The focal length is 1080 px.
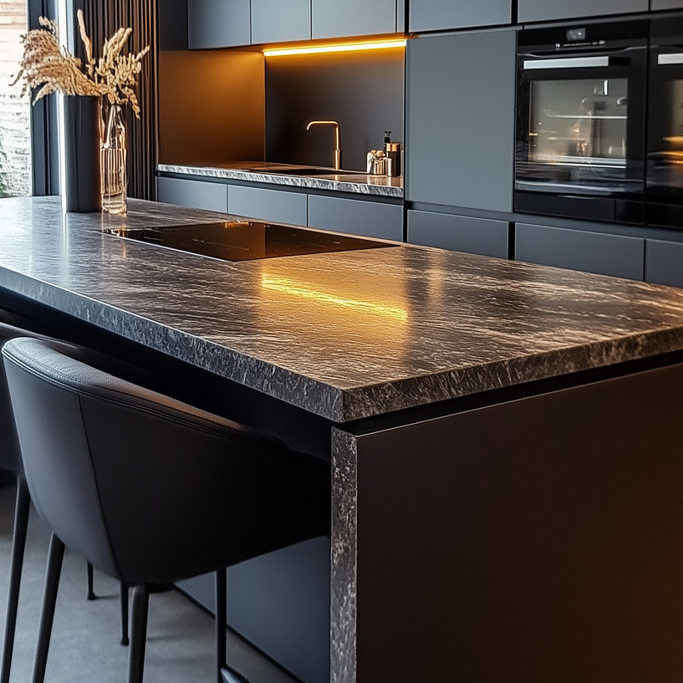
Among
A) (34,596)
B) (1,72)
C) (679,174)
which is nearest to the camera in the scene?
(34,596)

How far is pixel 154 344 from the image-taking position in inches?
66.5

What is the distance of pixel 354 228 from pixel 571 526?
11.8ft

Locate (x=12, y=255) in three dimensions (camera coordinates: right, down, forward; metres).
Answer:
(-0.74, -0.20, 2.48)

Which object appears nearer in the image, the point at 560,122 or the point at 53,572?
the point at 53,572

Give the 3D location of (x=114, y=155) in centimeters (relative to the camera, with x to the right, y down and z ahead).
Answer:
(-75, -62, 359)

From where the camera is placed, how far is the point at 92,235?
291cm

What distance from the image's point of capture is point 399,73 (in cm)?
555

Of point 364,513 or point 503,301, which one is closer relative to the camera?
point 364,513

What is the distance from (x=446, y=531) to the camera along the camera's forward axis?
54.4 inches

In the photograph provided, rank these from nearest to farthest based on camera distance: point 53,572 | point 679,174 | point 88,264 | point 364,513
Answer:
1. point 364,513
2. point 53,572
3. point 88,264
4. point 679,174

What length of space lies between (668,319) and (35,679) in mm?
1195

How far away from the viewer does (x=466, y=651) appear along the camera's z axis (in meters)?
1.43

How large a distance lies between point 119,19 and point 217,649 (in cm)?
469

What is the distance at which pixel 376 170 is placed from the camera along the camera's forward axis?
5.56 meters

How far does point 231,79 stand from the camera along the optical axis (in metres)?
6.56

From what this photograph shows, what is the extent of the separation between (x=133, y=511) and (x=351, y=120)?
4674 millimetres

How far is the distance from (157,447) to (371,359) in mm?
329

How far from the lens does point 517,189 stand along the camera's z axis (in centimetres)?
411

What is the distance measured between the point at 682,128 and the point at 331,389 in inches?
100

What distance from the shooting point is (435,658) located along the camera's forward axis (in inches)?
54.9

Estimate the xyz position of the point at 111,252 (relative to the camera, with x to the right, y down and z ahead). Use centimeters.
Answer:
(-54, -21, 255)
